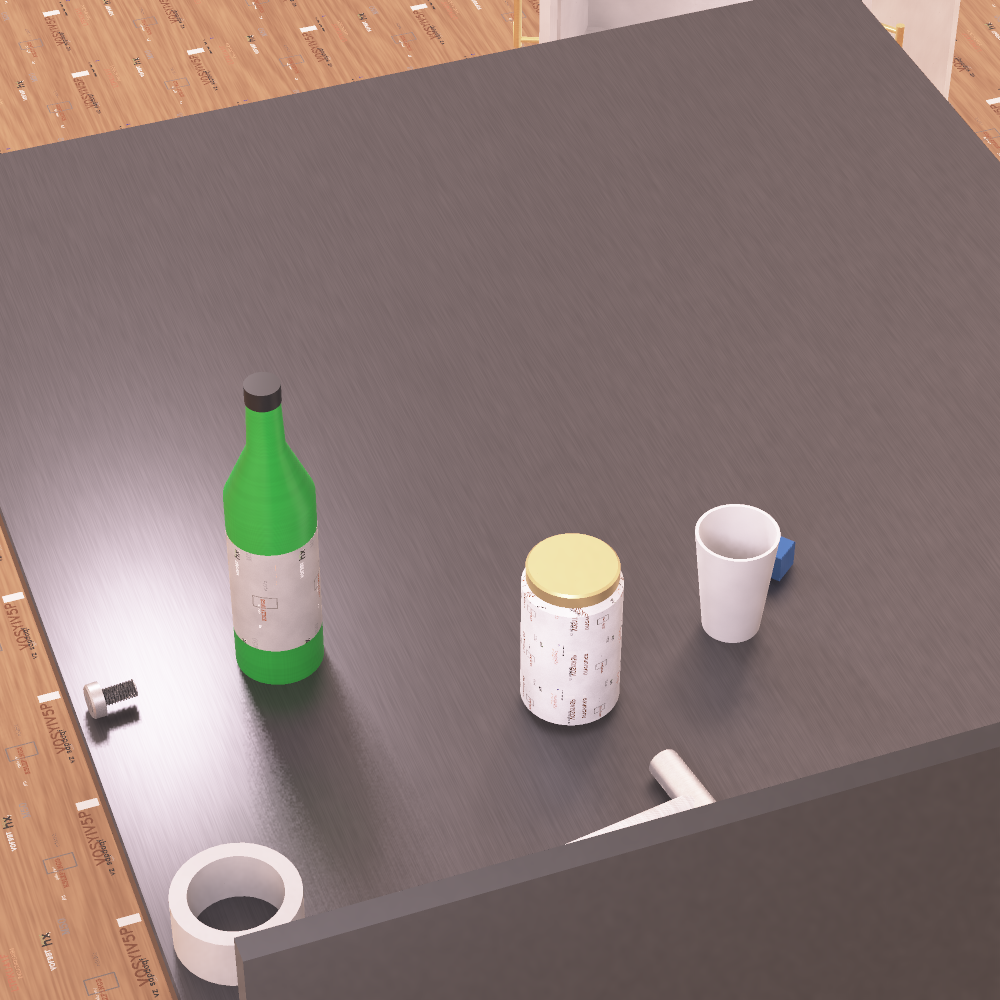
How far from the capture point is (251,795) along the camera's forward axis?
239.1 centimetres

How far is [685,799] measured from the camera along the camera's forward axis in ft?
7.72

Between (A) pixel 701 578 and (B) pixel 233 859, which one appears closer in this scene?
(B) pixel 233 859

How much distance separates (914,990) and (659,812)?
329 millimetres

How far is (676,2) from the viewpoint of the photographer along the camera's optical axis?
4300 millimetres

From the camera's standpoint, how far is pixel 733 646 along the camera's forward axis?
8.272 feet

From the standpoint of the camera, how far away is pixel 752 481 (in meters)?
2.68

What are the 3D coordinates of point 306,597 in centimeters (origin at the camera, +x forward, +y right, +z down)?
(243.3, -16.1, 8.1)

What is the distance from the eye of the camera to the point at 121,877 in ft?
11.53

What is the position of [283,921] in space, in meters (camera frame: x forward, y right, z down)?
(2.230, -0.166, 0.322)

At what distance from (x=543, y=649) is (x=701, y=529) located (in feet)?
0.63

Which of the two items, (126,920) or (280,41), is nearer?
(126,920)

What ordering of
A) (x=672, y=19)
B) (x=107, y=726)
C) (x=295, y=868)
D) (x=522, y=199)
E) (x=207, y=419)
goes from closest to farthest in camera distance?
(x=295, y=868)
(x=107, y=726)
(x=207, y=419)
(x=522, y=199)
(x=672, y=19)

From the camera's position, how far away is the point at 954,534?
262.9 centimetres

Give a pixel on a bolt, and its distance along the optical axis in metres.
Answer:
(107,696), 2.448 metres

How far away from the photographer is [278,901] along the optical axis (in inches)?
90.27

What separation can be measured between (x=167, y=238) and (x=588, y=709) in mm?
797

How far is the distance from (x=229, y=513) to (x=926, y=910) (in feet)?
2.24

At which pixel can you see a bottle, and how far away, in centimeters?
(272, 547), 237.9 centimeters
